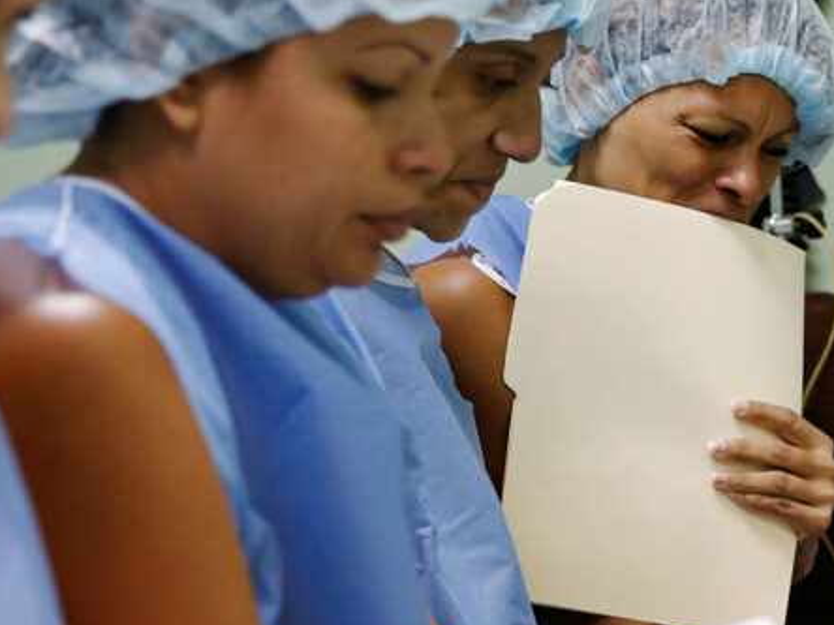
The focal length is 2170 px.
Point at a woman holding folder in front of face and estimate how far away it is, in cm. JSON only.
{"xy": [665, 141], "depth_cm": 166.5}
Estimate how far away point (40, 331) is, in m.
0.998
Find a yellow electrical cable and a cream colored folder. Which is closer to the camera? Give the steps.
Yellow electrical cable: at (833, 547), depth ≈ 199.8 cm
Cream colored folder: at (645, 404), depth ≈ 154.2 cm
Depths: 154.2 < 199.8
Closer to the camera: cream colored folder
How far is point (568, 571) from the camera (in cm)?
152.2
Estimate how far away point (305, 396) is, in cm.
111.4
